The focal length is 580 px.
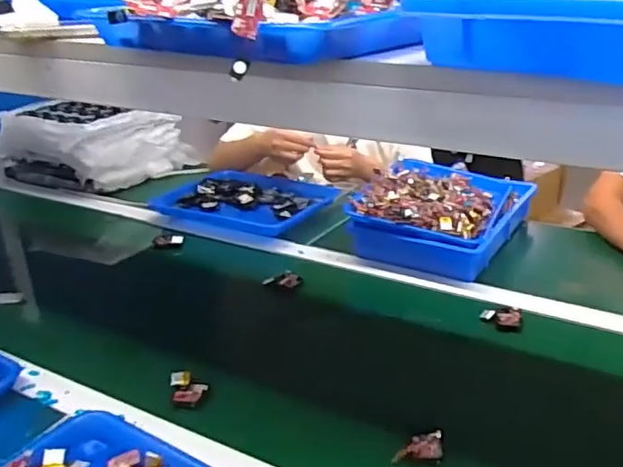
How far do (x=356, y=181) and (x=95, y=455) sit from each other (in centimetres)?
79.5

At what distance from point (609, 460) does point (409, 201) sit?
0.702m

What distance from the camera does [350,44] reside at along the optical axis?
0.370 metres

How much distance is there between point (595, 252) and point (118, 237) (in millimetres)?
1049

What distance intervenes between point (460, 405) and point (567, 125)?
3.291 feet

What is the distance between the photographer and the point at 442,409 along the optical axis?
1253 mm

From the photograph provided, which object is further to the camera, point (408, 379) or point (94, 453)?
point (408, 379)

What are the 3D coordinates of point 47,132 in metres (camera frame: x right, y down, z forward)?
(-0.536, -0.215, 1.292)

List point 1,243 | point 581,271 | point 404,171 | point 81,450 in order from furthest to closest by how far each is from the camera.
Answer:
1. point 1,243
2. point 404,171
3. point 581,271
4. point 81,450

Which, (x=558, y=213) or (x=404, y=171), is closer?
(x=404, y=171)

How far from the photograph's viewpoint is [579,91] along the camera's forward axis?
0.354 metres

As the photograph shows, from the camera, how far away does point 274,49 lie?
360mm

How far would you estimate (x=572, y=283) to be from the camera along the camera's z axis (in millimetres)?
943

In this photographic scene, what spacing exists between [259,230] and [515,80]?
2.411 ft

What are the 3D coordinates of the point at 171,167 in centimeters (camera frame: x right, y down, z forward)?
(-31.9, -15.9, 142.6)

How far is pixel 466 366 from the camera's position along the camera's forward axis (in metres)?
1.257

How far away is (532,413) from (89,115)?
1156mm

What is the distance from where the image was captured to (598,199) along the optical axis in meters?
1.009

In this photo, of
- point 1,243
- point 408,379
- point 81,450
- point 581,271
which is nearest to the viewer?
point 81,450

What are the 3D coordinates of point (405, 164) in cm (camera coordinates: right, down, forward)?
(19.1, -13.9, 114.9)

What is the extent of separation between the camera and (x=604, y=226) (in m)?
0.961

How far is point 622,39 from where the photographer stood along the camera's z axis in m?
0.261

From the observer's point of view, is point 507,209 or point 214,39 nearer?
point 214,39
